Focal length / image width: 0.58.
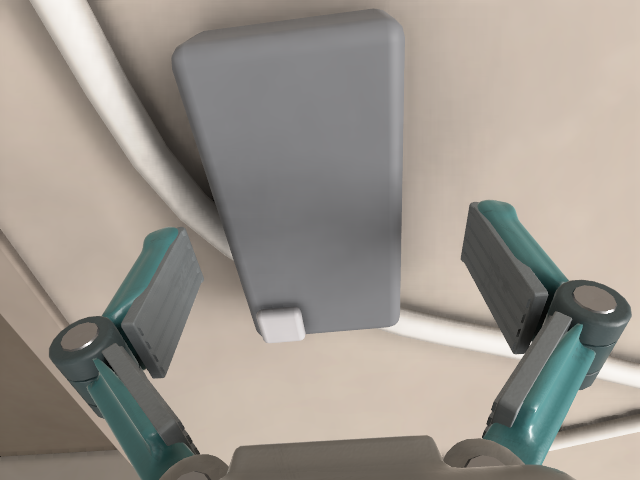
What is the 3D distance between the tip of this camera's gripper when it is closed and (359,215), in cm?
1.6

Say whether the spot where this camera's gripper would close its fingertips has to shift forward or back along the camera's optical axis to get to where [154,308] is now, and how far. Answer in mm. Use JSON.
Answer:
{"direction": "back", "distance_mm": 31}

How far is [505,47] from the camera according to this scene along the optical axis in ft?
0.456

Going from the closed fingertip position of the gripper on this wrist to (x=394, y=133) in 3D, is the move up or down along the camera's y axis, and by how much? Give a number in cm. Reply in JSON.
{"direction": "up", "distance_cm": 3.5}

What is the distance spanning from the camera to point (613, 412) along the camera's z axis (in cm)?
29.2

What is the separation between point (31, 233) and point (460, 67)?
20.8 cm

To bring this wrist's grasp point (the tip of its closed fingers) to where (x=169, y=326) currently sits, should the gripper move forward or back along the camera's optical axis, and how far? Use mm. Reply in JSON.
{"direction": "back", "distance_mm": 23}

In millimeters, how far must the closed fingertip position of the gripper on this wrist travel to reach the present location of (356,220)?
14

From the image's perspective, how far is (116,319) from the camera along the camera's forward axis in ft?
0.328

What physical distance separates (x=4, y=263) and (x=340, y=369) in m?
0.199

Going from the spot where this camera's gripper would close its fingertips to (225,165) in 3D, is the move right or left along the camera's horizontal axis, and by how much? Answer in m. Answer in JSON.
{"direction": "left", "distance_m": 0.035}

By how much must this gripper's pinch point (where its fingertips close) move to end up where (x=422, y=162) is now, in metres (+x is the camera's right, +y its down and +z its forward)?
(0.042, -0.034, 0.030)

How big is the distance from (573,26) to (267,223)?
131 millimetres

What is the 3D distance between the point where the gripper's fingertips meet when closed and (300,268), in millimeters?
24

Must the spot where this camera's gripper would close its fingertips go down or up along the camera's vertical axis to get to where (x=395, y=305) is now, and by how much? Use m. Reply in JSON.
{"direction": "down", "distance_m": 0.029}

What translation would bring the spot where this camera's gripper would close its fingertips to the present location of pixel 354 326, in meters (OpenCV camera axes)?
(0.013, 0.040, 0.040)

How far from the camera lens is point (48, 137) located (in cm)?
15.7

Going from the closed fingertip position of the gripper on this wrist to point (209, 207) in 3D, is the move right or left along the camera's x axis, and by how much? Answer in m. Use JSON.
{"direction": "left", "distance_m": 0.051}

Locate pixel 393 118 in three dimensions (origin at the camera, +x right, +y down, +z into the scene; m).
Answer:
(0.023, -0.038, 0.119)

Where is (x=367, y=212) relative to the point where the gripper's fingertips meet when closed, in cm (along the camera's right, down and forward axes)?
(1.5, -1.1, 0.3)
